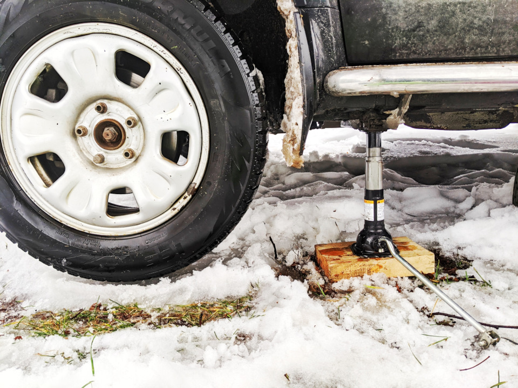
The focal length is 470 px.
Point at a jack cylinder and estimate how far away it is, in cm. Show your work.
Pixel: (373, 203)
Edges: (371, 256), (376, 131)
Apparent span = sqrt((376 - 371)^2 + (256 - 131)^2) = 125 px
Actual span: about 28.1 cm
Distance from the camera = focal length * actual span / apparent span = 470 * 28.1 / 125 = 105.7 cm
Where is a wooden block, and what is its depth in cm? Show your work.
Pixel: (362, 266)
Edges: (318, 261), (434, 260)
Apparent span = sqrt((434 - 318)^2 + (261 - 260)^2) = 116 px
Actual span: about 25.9 cm
Distance from the camera = focal length * actual span / apparent span = 470 * 25.9 / 116 = 104.9 cm
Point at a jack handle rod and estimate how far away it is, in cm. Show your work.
Pixel: (472, 321)
Edges: (379, 238), (496, 344)
Apparent span = sqrt((496 - 379)^2 + (344 - 238)^2) = 158 px
Actual span: about 28.7 cm
Distance from the camera = focal length * actual span / apparent span = 470 * 28.7 / 158 = 85.4 cm
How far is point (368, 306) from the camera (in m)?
0.93
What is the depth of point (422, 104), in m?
1.00
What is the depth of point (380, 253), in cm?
103.8
